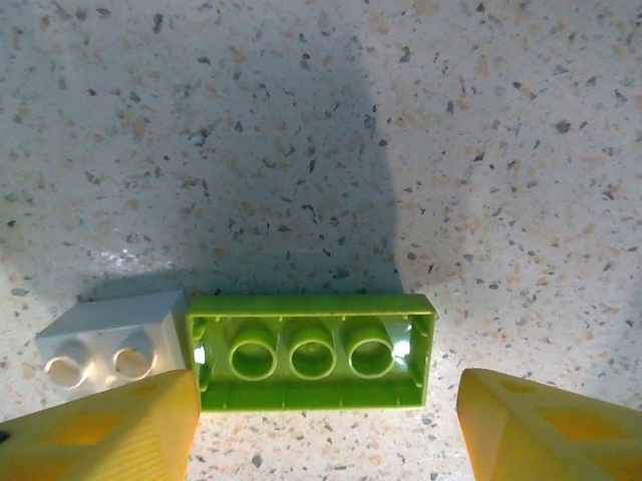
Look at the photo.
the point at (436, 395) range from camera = 0.13 meters
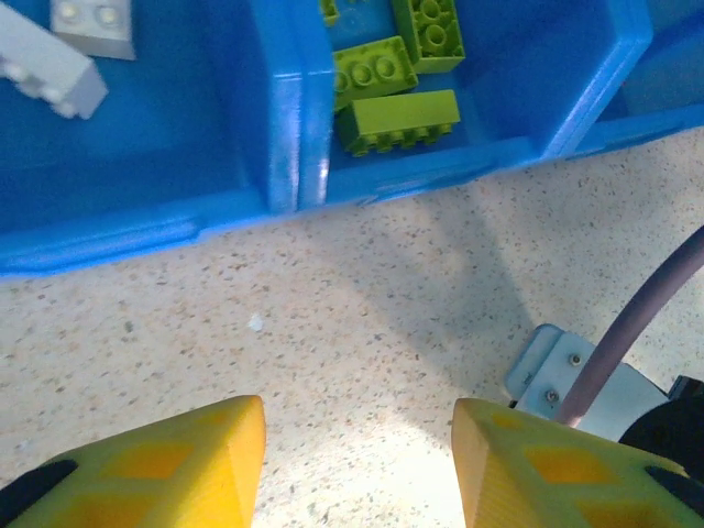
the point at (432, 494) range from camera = 0.26 meters
